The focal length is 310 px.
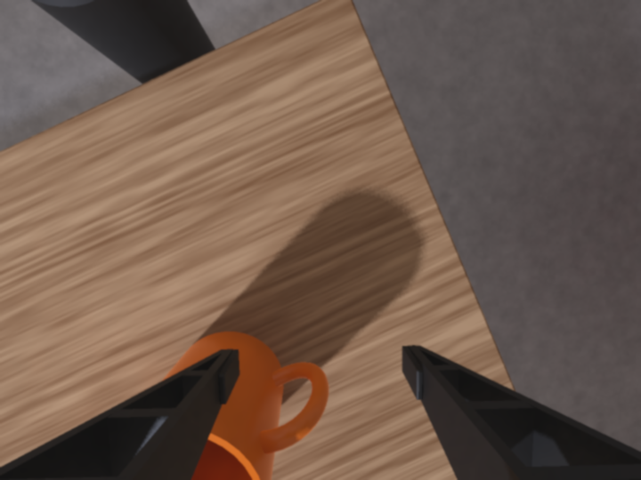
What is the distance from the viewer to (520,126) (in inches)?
39.21

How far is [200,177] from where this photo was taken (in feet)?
0.73

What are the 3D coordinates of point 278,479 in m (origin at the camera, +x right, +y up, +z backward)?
(-0.034, -0.190, -0.248)

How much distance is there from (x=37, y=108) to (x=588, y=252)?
1796 millimetres

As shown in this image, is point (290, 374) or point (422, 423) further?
point (422, 423)

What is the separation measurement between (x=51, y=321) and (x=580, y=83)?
1387 mm

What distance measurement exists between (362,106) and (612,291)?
1.31 m

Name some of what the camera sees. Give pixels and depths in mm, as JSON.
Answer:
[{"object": "mug", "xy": [254, 409], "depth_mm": 166}]

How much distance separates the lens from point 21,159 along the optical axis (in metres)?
0.21

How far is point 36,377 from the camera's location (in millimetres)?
231

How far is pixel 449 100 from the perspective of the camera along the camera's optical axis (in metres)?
0.98

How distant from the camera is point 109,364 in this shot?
0.764 ft

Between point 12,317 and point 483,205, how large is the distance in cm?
110.6

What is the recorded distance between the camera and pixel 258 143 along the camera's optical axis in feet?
0.72

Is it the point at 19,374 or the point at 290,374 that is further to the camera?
the point at 19,374

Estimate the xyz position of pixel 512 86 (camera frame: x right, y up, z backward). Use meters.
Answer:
(0.602, 0.482, -0.982)

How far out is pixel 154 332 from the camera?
0.760 ft

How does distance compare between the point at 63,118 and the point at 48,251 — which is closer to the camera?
the point at 48,251
